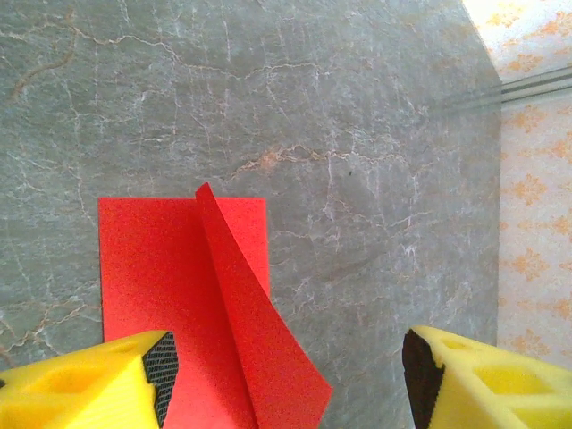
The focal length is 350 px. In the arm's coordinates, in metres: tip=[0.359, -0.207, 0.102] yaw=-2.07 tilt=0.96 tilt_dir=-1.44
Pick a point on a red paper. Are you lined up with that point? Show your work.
Red paper: at (162, 281)
Spot straight below the gripper: (135, 304)
Error right in the image ≈ 0.013 m
Error up in the image ≈ 0.008 m
Image right, in the arm's axes = (cos(yaw), sin(yaw)) = (cos(-2.07), sin(-2.07)) = (-0.479, -0.878)
Image up, in the arm's axes = (-sin(yaw), cos(yaw)) = (0.878, -0.479)
Move = error right × image right + error up × image up = 0.013 × (-0.479, -0.878) + 0.008 × (0.878, -0.479) = (0.001, -0.015) m
Goal = tip + move = (0.359, -0.207) + (0.001, -0.015) = (0.360, -0.222) m
Length of the move = √(0.001² + (-0.015)²) = 0.015 m
Lined up (within 0.02 m)? 0.015 < 0.02, so yes
